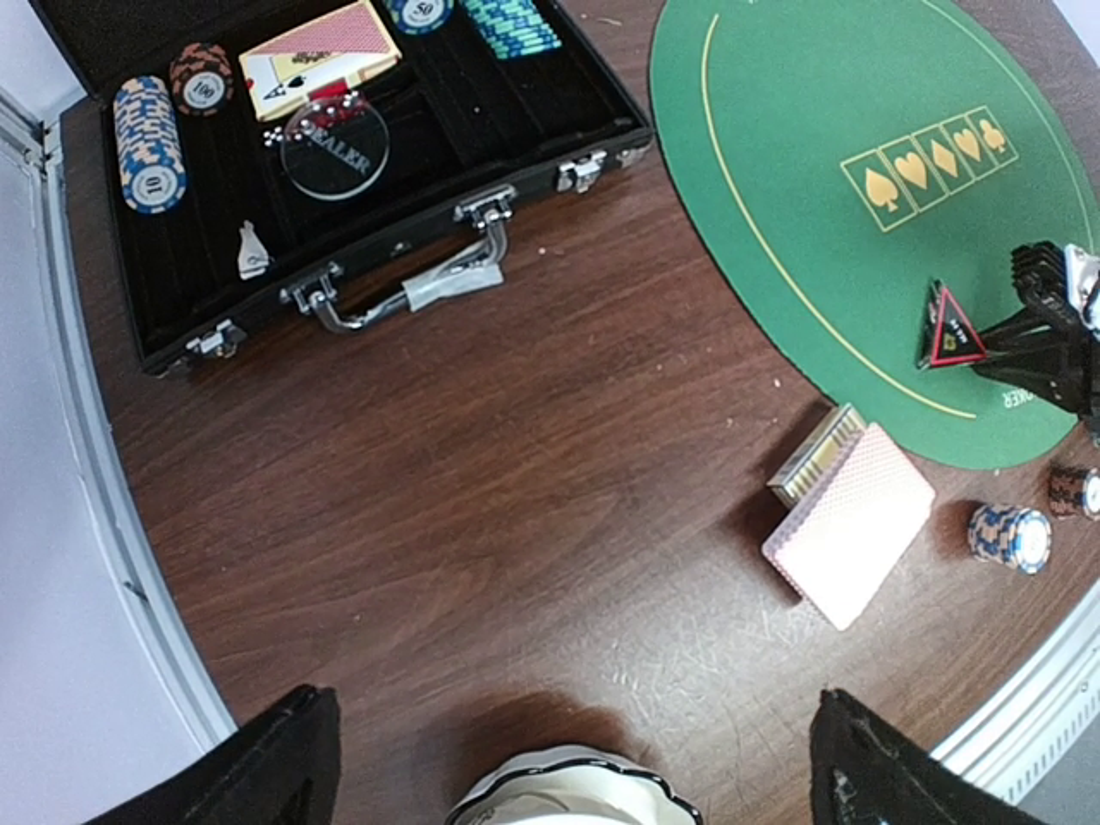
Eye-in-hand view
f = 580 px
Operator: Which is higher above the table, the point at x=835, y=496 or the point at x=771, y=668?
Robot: The point at x=835, y=496.
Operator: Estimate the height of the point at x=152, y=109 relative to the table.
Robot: 4.4 cm.
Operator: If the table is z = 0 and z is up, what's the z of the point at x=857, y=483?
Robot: 3.6 cm.
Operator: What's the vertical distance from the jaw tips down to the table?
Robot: 20.1 cm.
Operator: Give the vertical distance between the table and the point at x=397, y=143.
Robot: 1.6 cm.
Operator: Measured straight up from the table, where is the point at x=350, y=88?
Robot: 2.4 cm.
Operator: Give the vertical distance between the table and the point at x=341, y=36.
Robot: 3.1 cm.
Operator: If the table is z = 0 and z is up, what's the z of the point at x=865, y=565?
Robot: 3.5 cm.
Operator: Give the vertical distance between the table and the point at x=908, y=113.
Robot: 0.0 cm.
